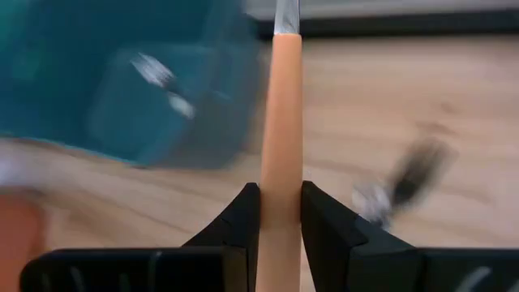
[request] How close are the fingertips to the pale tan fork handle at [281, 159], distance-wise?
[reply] 17mm
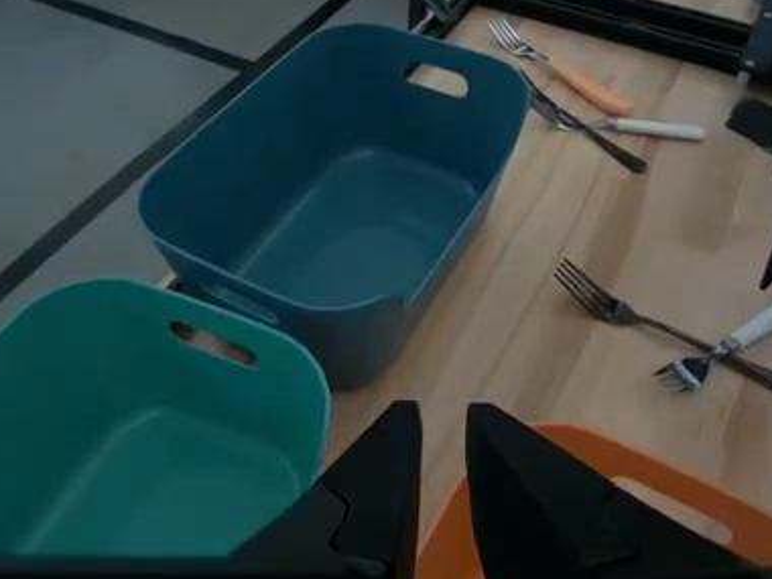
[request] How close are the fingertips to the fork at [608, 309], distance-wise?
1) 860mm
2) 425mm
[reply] 2) 425mm
